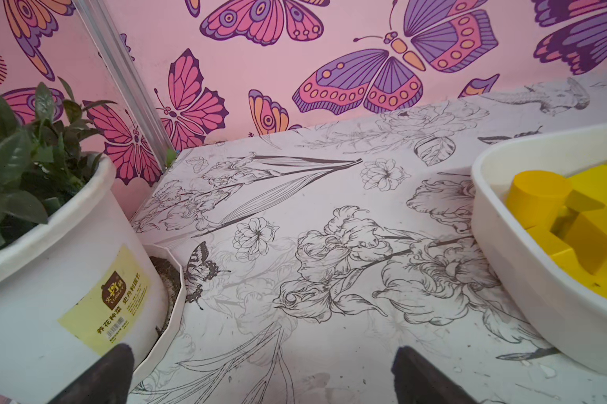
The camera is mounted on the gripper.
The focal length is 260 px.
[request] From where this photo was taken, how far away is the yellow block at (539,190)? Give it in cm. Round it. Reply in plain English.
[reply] Estimated at 18 cm.
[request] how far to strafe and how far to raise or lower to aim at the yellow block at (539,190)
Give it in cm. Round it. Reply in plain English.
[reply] Move 19 cm right and 2 cm up to align with the yellow block at (539,190).
